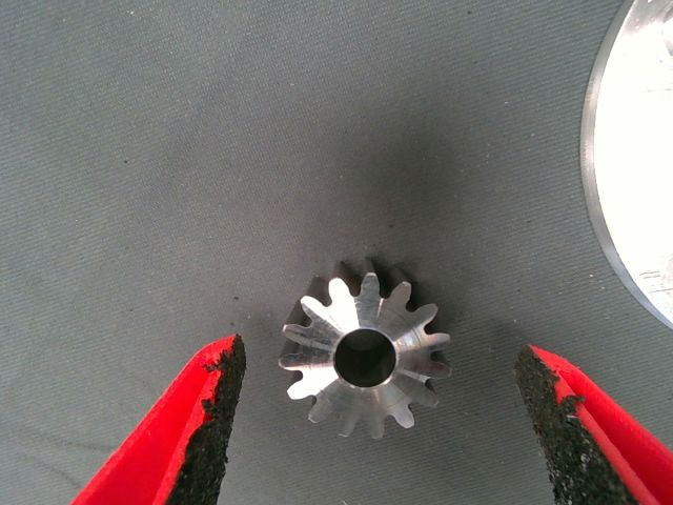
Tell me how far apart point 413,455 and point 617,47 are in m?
0.128

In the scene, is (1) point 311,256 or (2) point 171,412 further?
(1) point 311,256

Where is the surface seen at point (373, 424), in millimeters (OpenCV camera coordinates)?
(7, 42, 101)

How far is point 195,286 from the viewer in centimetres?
11.9

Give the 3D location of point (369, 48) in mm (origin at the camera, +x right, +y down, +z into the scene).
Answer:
(7, -56, 110)

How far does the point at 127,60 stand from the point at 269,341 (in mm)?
88

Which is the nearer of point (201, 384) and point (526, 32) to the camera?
point (201, 384)

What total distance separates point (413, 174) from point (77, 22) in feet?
0.329

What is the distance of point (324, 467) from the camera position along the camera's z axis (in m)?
0.127

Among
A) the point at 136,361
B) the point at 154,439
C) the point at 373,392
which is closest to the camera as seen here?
the point at 154,439

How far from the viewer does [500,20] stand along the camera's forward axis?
108 mm

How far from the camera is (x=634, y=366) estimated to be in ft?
0.398

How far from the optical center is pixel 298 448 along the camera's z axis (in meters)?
0.126

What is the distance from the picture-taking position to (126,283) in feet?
0.391

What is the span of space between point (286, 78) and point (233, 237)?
0.152 ft

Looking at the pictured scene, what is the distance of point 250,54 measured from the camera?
0.361 ft

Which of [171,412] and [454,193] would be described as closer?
[171,412]

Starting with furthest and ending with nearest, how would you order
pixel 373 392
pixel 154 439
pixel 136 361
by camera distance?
1. pixel 136 361
2. pixel 373 392
3. pixel 154 439

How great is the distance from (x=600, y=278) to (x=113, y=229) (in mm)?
142

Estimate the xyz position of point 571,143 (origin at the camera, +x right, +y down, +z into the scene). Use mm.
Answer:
(63, -31, 112)

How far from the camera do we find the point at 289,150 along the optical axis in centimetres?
11.4

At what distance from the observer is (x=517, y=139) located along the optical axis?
11.2 cm

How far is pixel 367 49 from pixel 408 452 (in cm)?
11.8
